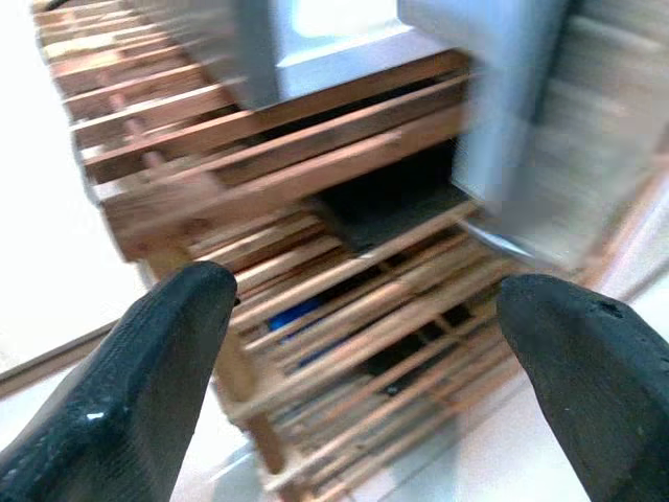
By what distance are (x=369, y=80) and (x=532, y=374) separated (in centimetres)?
22.8

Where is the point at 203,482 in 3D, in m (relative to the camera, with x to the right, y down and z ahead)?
(-0.226, 0.413, 0.743)

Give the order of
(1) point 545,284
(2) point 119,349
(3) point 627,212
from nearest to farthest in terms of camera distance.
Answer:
(2) point 119,349, (1) point 545,284, (3) point 627,212

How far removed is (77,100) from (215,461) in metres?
0.68

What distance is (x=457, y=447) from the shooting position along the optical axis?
29.52 inches

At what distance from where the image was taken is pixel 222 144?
0.879 ft

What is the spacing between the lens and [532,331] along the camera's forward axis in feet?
0.29

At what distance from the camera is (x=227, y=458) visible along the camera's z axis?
0.77 metres

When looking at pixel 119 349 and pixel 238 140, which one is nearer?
pixel 119 349

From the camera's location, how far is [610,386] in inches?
2.64

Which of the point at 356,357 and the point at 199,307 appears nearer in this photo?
the point at 199,307

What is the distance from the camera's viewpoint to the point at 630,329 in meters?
0.07

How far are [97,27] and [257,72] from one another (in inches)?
11.59

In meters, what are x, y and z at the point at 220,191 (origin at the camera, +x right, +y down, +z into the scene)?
(-0.056, -0.028, 0.213)

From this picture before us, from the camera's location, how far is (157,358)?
64mm

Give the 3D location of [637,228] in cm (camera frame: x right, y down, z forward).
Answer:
(43.3, -2.7, 59.7)

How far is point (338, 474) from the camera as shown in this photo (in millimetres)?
689

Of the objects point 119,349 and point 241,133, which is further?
point 241,133

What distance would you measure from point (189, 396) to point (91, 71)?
348 mm

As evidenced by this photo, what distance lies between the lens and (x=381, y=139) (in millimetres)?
244

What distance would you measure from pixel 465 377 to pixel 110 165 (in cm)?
66.7

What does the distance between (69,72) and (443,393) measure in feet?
2.31

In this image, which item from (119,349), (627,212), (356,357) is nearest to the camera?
(119,349)
